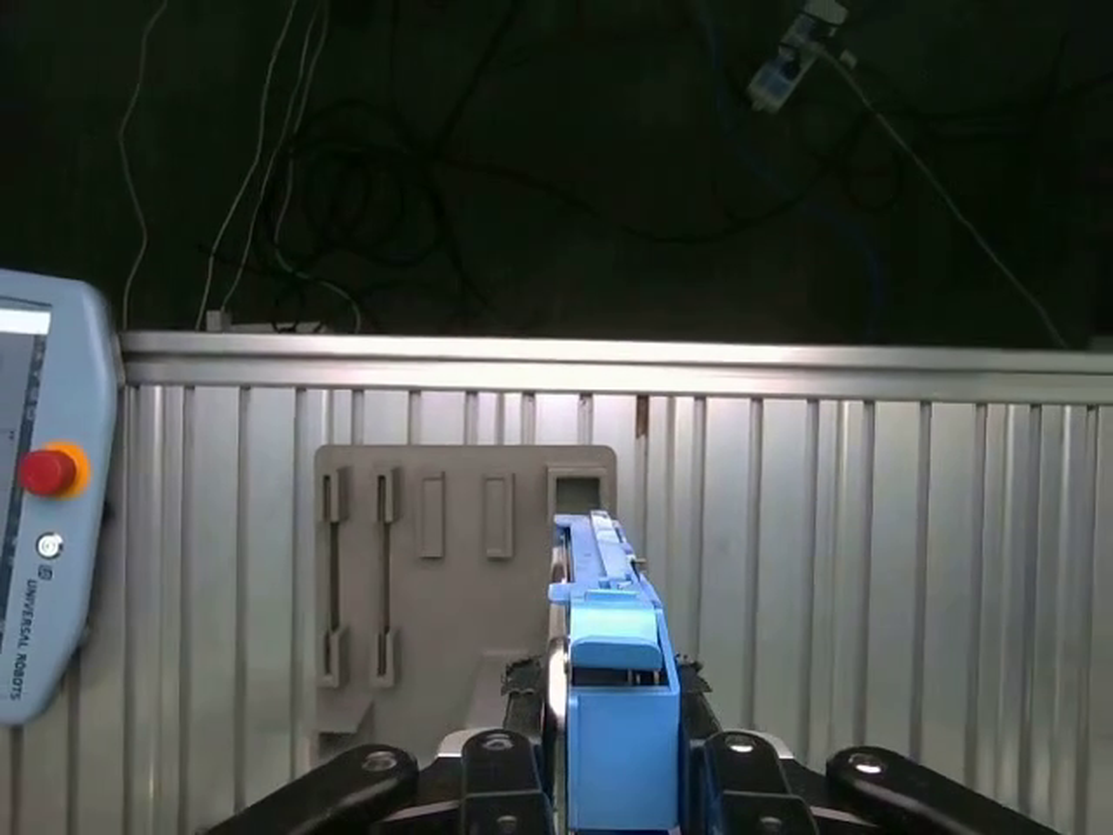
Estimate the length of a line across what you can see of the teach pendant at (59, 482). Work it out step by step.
Actual size ≈ 26.3 cm
Edge pixels: (59, 279), (59, 679)
Apparent size = 679 - 279 = 400 px
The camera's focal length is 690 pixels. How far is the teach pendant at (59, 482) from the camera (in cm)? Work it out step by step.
Distance = focal length · actual size / apparent size = 690 · 26.3 / 400 = 45.4 cm
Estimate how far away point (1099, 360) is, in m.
0.48
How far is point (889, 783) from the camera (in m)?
0.10
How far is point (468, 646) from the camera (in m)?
0.47
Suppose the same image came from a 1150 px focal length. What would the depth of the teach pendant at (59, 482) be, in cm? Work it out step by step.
Distance = focal length · actual size / apparent size = 1150 · 26.3 / 400 = 75.6 cm
